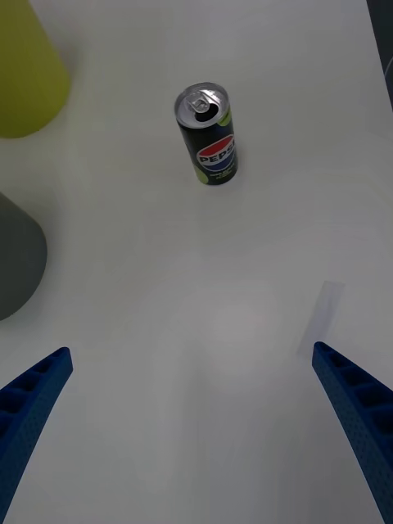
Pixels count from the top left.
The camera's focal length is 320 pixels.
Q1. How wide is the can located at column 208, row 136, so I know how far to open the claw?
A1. 5.1 centimeters

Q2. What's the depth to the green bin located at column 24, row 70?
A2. 40.7 centimeters

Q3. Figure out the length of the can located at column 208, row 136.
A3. 11.0 centimeters

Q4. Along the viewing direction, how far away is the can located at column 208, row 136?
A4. 30.1 centimeters

